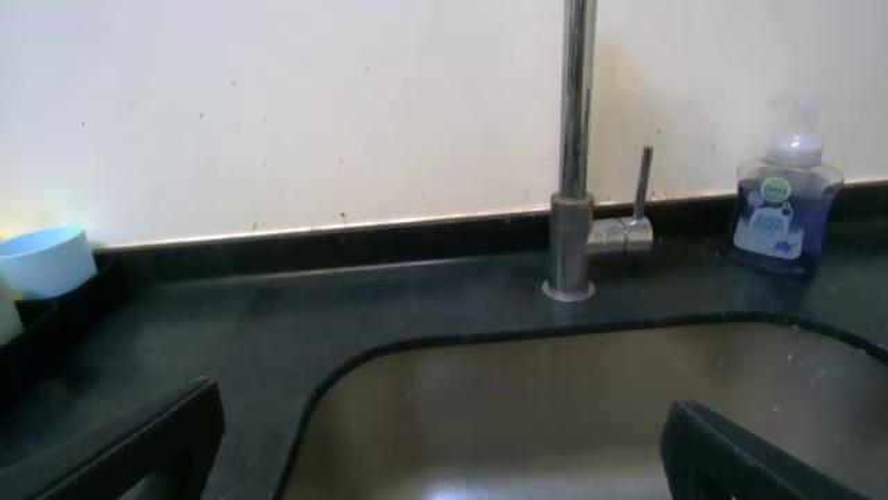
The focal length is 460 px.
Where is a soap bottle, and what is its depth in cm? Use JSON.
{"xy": [787, 182], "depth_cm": 40.4}
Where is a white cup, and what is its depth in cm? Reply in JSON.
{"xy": [47, 263], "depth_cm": 44.1}
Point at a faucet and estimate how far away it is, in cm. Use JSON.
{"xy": [584, 238], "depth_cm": 39.5}
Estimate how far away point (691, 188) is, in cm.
49.6
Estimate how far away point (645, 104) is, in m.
0.459
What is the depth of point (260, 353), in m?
0.398
